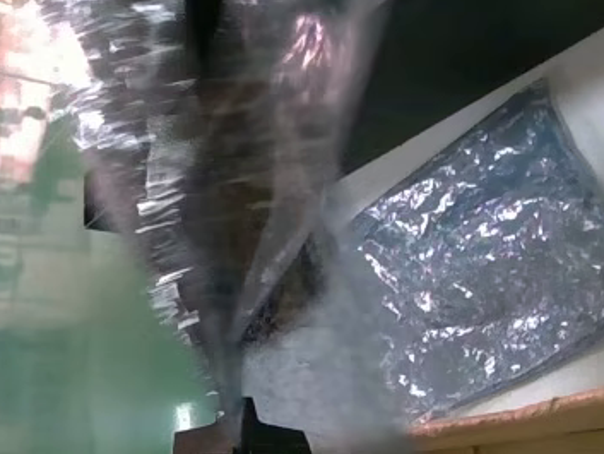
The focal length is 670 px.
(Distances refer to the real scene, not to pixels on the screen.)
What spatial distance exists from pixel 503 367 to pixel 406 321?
0.268 ft

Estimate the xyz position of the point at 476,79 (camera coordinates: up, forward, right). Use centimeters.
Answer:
(10.2, 47.4, 11.8)

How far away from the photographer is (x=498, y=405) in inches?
17.98

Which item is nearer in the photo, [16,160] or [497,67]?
[497,67]

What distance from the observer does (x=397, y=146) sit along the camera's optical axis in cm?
55.3

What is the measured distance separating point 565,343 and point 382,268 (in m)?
0.150

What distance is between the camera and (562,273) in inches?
17.02

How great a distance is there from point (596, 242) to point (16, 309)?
388.0cm

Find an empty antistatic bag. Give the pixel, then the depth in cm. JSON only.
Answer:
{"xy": [503, 252], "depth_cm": 46.3}

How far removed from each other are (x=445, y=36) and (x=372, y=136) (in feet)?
0.407

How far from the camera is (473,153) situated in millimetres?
491

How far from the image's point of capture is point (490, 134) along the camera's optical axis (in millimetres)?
482

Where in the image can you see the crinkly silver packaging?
(195, 143)

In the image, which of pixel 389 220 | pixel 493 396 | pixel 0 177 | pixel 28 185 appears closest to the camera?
pixel 493 396

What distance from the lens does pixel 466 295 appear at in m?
0.481

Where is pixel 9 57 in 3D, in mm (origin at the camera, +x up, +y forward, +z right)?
(1261, 4699, -2178)

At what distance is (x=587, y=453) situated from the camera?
42.0cm

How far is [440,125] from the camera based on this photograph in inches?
20.53
